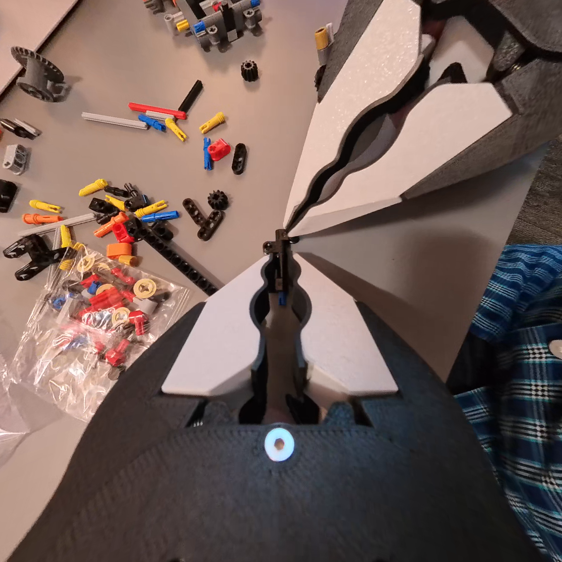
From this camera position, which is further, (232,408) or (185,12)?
(185,12)

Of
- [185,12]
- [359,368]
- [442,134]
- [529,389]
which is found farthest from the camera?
[185,12]

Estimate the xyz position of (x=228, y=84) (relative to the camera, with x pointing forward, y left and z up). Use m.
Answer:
(0.188, 0.042, 0.157)

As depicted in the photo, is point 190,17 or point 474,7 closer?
point 474,7

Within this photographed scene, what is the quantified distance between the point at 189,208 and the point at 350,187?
107mm

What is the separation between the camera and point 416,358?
0.236 feet

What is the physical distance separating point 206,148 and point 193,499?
0.622 ft

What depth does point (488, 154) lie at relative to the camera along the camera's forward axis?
8.6 centimetres

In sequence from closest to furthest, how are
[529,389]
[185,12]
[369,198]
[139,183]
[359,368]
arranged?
[359,368]
[369,198]
[529,389]
[139,183]
[185,12]

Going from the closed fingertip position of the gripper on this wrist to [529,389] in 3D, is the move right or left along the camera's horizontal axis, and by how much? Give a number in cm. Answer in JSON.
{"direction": "right", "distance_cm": 14.1}

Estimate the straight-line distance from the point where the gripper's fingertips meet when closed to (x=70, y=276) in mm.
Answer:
137

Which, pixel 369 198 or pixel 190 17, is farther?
pixel 190 17

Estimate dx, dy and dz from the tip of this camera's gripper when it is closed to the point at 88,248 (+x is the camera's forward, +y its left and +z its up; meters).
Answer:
(0.005, 0.128, 0.006)

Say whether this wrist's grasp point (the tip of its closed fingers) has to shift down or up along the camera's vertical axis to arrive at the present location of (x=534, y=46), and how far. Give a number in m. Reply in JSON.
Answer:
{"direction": "up", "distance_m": 0.055}

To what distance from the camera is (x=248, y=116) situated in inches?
7.09

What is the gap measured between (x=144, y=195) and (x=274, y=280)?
0.110m

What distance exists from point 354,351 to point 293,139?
161 mm

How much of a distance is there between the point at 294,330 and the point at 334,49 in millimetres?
136

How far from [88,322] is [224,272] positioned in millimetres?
88

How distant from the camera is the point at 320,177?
0.397 ft

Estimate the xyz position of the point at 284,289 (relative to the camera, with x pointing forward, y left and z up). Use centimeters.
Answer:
(14.7, -0.2, -0.5)

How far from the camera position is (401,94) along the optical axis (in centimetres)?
9.5

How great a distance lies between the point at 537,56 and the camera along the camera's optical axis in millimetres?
73

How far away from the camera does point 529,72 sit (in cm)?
7.5

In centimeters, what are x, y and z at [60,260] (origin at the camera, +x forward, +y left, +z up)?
(15.9, 14.8, 1.4)

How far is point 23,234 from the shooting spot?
16.5cm

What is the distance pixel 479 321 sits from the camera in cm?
20.7
